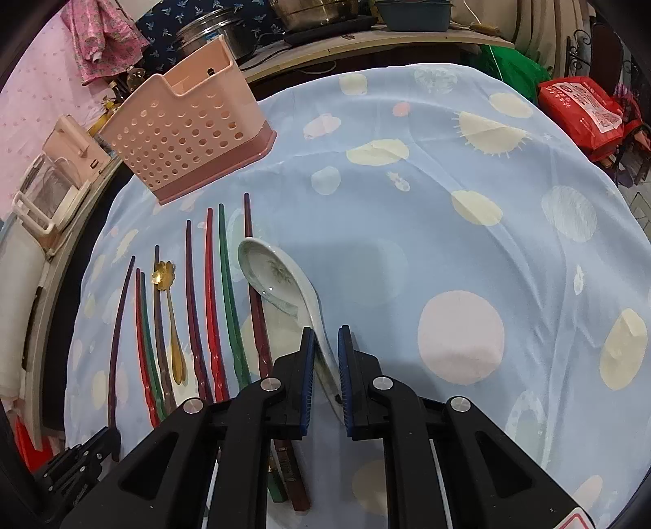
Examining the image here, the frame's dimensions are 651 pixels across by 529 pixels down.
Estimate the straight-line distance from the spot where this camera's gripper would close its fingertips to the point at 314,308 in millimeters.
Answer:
20

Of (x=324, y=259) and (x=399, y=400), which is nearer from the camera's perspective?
(x=399, y=400)

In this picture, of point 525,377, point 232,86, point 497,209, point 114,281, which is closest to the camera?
point 525,377

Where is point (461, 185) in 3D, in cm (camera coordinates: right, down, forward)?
(9.1, -5.9, 14.6)

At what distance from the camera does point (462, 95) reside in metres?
0.192

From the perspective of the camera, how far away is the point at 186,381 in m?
0.146

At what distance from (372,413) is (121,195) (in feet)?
1.836

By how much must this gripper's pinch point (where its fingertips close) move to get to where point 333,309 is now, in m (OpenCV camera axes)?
(0.002, -0.016, 0.010)

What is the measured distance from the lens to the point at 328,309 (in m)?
0.140

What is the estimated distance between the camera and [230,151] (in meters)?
0.232

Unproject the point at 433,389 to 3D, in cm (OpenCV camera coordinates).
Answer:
(5.0, 5.5, 10.2)

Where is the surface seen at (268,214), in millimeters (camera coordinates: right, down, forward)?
(-46, -47, 192)

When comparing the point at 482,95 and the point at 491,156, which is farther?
the point at 482,95

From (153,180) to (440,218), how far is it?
32.7cm

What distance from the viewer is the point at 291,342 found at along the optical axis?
138mm

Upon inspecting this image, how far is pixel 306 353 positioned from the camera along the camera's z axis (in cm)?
9.9

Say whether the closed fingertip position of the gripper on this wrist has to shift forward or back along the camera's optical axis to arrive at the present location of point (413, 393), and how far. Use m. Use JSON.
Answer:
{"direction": "back", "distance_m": 0.061}

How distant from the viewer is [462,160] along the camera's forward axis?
158 millimetres

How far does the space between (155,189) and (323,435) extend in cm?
34.1

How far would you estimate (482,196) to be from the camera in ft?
0.447

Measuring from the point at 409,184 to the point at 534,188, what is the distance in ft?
0.318

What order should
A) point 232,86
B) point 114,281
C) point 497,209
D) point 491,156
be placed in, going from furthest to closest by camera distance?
point 114,281 → point 232,86 → point 491,156 → point 497,209

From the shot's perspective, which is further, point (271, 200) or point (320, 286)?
point (271, 200)

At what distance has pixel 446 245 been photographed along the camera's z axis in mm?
131

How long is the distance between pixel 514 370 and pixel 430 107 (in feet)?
0.748

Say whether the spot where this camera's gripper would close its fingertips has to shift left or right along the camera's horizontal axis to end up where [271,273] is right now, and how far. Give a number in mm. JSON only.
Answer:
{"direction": "left", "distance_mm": 35}

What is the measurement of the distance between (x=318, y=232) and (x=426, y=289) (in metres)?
0.080
